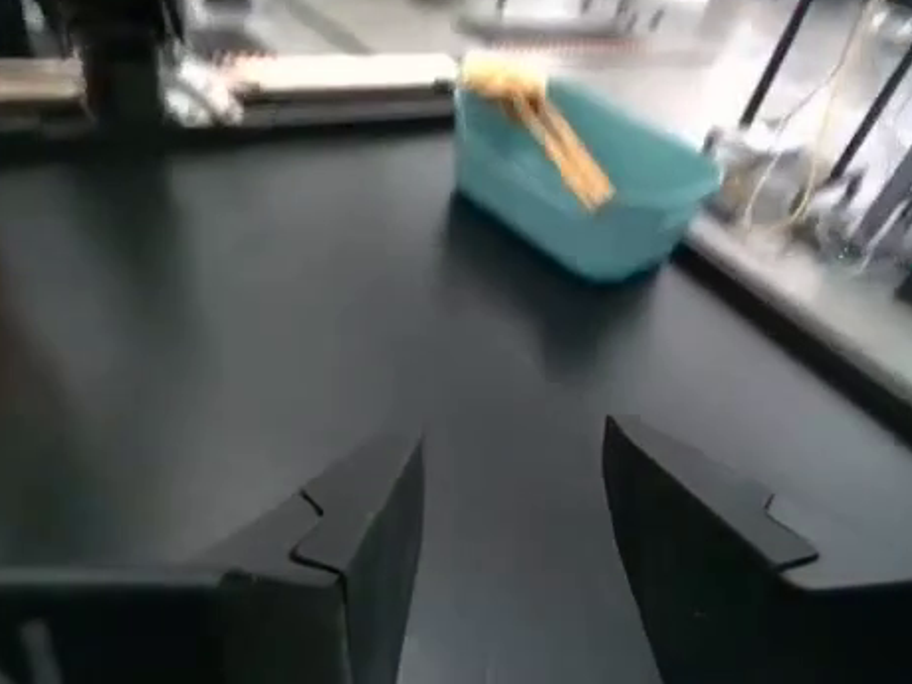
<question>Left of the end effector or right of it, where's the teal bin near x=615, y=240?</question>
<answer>Right.</answer>
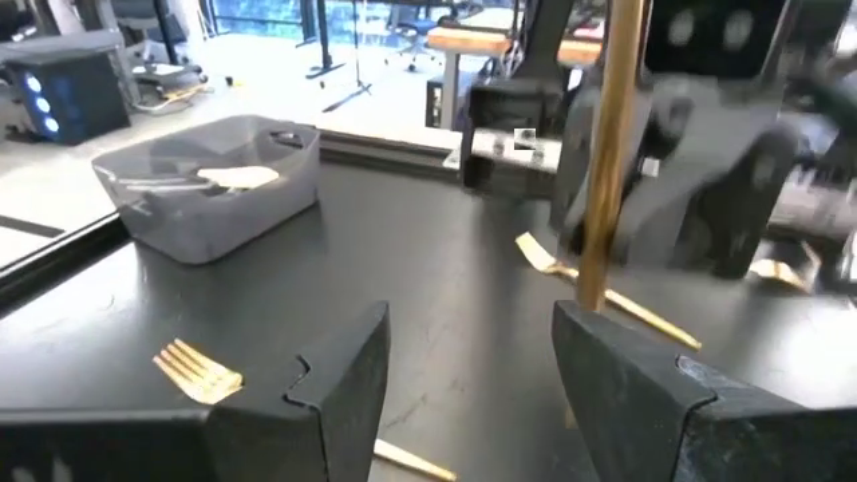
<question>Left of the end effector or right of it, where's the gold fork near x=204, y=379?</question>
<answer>Left.</answer>
